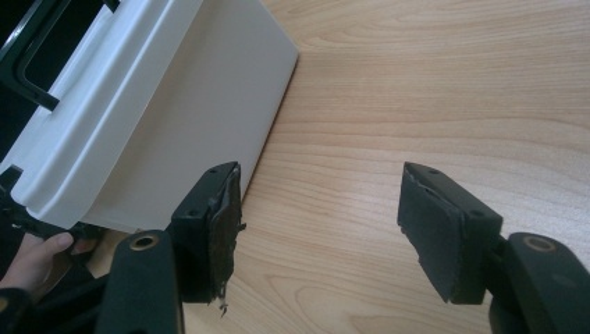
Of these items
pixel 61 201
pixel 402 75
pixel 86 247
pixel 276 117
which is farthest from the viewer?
pixel 86 247

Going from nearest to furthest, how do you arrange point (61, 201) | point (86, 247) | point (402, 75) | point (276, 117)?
point (61, 201)
point (402, 75)
point (276, 117)
point (86, 247)

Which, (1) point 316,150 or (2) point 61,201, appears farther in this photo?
(1) point 316,150

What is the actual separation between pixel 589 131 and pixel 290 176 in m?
0.186

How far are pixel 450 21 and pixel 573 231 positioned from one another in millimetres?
163

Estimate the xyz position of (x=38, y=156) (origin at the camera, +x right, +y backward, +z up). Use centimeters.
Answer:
(-15.7, -18.4, 0.6)

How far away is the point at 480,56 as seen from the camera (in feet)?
0.651

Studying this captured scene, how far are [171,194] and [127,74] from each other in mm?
86

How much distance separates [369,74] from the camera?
25.0 cm

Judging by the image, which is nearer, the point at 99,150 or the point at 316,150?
the point at 99,150

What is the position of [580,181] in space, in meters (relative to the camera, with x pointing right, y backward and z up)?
(0.136, -0.143, -0.007)

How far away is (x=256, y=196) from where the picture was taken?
270 mm

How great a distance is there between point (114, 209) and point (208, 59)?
12.6 cm

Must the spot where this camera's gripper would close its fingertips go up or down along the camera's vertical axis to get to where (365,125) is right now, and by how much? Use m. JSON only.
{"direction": "up", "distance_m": 0.038}

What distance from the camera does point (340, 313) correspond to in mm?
185

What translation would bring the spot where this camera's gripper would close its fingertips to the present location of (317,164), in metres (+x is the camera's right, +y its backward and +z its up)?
(0.010, -0.130, 0.008)

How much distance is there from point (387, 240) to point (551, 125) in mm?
107

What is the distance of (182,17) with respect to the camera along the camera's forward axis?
205 millimetres

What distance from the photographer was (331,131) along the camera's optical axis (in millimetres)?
248

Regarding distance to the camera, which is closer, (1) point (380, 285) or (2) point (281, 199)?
(1) point (380, 285)

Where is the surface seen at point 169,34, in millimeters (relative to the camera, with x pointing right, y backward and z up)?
(-83, -199, 88)

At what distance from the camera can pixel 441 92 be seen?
0.671 ft

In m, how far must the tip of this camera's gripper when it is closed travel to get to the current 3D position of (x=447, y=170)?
0.109

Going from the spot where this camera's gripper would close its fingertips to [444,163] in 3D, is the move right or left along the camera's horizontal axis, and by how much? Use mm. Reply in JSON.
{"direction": "right", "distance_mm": 83}

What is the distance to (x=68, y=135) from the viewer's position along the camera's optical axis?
0.167 m

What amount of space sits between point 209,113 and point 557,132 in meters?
0.221

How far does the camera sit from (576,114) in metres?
0.155
